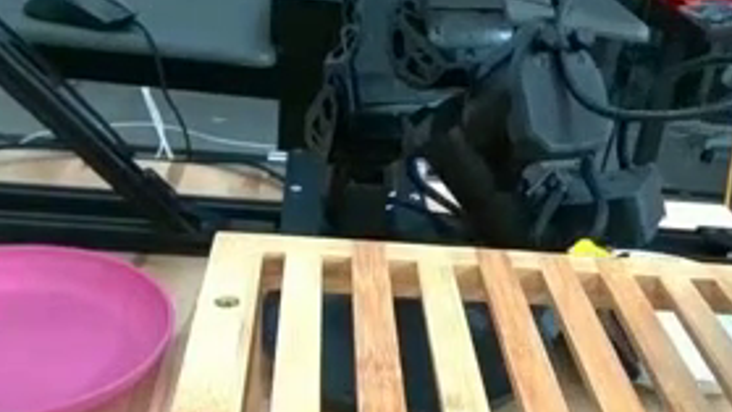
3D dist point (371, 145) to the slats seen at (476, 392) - 37.9 cm
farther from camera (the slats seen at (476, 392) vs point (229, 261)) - Point (229, 261)
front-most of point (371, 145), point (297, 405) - Point (297, 405)
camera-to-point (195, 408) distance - 26.1 cm
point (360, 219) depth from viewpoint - 65.8 cm
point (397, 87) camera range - 59.5 cm
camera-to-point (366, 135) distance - 62.8 cm
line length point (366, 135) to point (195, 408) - 38.8 cm
